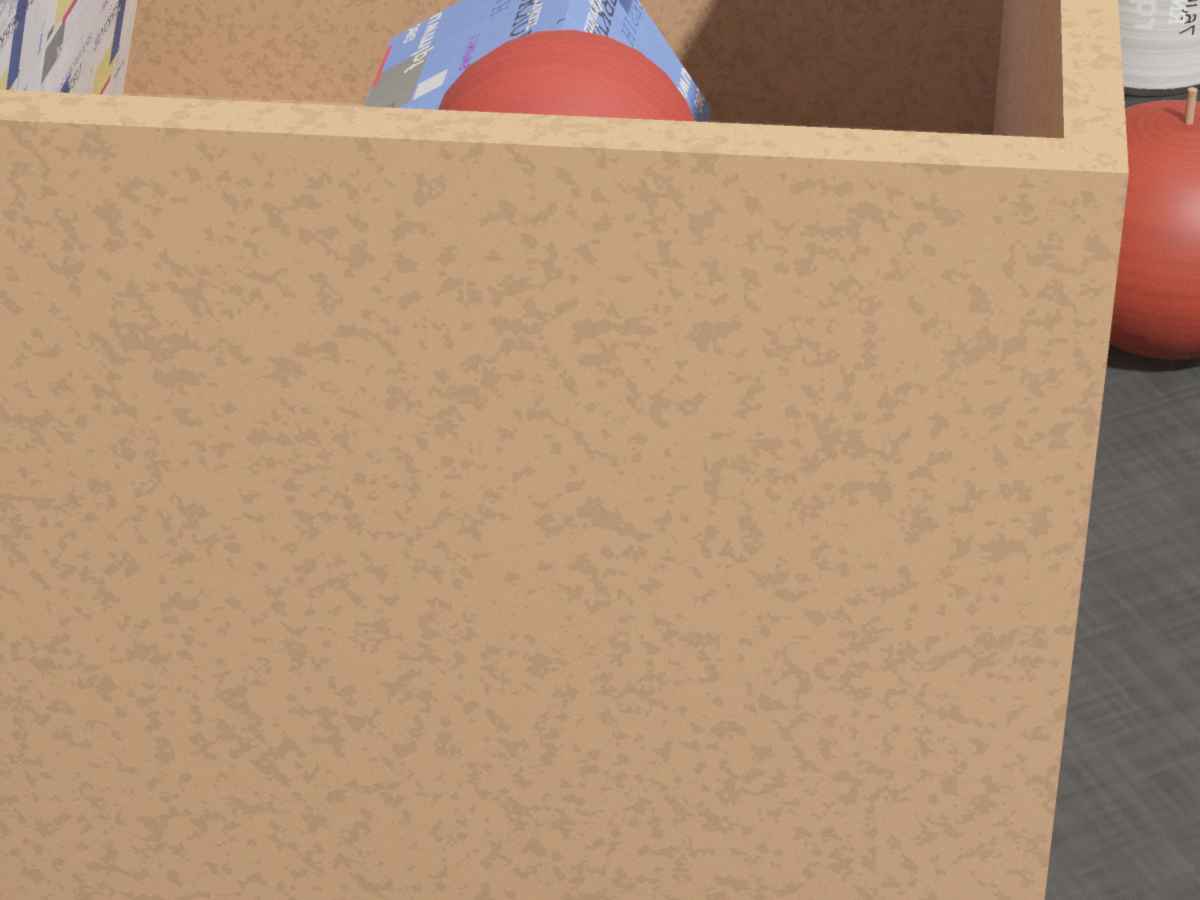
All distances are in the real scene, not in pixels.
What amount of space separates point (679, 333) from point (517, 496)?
0.05m

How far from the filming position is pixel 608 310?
43.2 cm

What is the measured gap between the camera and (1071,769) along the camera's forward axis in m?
0.61

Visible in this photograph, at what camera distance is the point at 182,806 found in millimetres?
517

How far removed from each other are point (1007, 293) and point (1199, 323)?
307mm

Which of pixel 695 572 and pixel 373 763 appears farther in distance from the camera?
pixel 373 763

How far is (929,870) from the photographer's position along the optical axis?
501 millimetres

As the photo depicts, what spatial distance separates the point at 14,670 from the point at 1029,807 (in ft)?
0.64

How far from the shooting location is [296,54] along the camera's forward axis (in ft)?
2.82

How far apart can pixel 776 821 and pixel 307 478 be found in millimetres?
114

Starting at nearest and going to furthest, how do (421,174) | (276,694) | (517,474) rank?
(421,174) → (517,474) → (276,694)

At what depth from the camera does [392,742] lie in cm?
49.9

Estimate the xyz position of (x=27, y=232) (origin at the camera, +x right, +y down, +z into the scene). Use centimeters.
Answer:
(-9.7, -3.7, 43.8)

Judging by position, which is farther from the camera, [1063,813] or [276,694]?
[1063,813]

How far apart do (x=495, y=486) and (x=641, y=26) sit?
330 millimetres

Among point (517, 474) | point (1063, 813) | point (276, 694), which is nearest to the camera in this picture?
point (517, 474)

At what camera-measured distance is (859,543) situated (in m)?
0.46

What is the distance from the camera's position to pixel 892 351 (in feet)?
1.41

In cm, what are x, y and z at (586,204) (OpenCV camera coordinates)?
(-0.2, -4.0, 42.0)

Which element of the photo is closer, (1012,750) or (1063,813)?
(1012,750)

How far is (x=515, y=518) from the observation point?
46.2 cm

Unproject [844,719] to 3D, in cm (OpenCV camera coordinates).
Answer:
(4.5, 5.0, 48.0)
